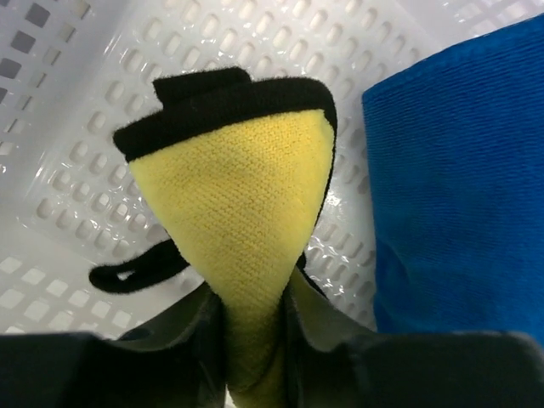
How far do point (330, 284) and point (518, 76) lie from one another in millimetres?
127

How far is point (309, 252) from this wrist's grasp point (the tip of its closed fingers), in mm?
37

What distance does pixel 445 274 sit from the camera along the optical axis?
126mm

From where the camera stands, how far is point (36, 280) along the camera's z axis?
161 millimetres

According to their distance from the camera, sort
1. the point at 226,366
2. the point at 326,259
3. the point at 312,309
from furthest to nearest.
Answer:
the point at 326,259
the point at 226,366
the point at 312,309

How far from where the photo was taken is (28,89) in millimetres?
127

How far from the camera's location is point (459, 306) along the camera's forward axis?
4.89 inches

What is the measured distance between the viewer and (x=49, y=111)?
0.137m

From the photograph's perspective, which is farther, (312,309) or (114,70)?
(114,70)

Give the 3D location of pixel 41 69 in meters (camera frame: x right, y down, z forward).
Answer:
(-0.092, -0.054, 0.128)

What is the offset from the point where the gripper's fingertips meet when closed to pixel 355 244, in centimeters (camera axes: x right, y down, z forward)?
(5.0, -0.4, 3.1)

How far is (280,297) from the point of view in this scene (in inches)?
4.10

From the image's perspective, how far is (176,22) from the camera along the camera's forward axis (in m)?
0.140

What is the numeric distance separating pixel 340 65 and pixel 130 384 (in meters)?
0.149

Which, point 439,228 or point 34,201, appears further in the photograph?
point 34,201

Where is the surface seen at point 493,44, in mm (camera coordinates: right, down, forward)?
(62, -47, 95)

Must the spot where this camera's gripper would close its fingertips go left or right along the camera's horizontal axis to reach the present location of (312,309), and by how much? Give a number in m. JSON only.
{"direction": "right", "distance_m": 0.017}

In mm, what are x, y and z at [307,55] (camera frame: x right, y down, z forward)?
(14, -69, 150)

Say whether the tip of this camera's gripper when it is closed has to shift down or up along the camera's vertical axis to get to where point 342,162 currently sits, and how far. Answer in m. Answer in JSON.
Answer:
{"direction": "up", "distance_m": 0.046}

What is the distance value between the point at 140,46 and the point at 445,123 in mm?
126

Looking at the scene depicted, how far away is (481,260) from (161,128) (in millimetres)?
112

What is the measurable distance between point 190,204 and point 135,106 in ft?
0.277

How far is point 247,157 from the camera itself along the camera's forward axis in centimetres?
8.4

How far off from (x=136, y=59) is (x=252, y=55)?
50 mm

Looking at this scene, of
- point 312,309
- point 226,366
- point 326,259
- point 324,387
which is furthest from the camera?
point 326,259

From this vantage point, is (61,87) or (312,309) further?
(61,87)

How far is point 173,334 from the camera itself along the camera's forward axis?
2.73 inches
